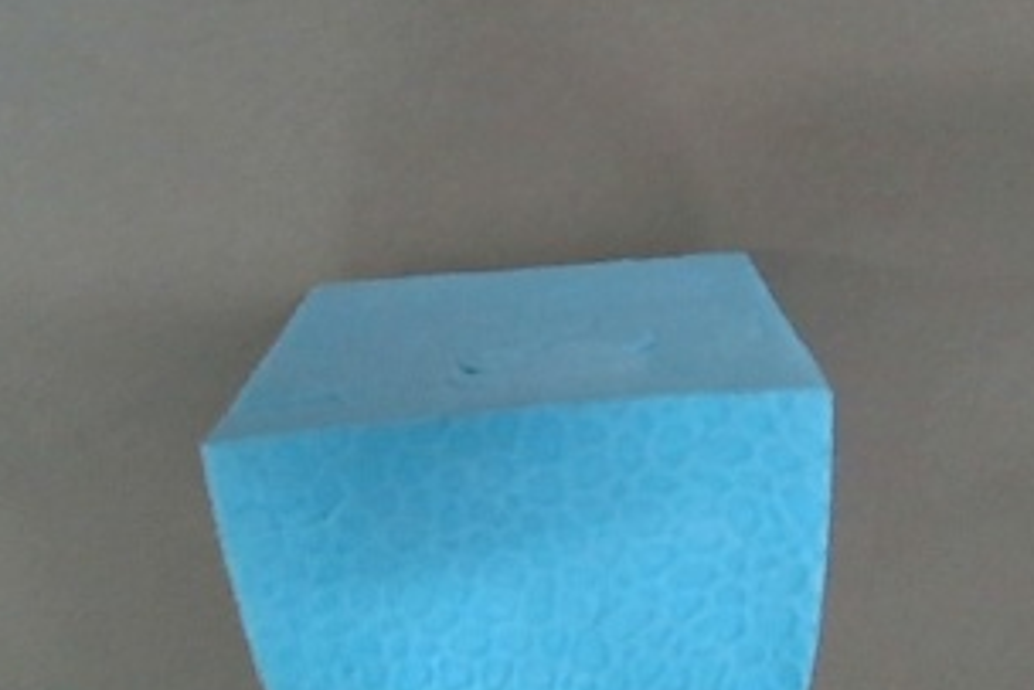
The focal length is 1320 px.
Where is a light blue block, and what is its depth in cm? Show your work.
Pixel: (522, 497)
Edge pixels: (250, 632), (822, 572)
Span in pixels = √((822 − 250)² + (632 − 572)²) = 575 px
Real span ≈ 5.7 cm
Depth = focal length × real span ÷ span in pixels = 1320 × 5.7 ÷ 575 = 13.1 cm
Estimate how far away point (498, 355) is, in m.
0.141
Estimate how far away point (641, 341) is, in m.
0.144
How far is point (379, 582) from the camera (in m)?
0.128
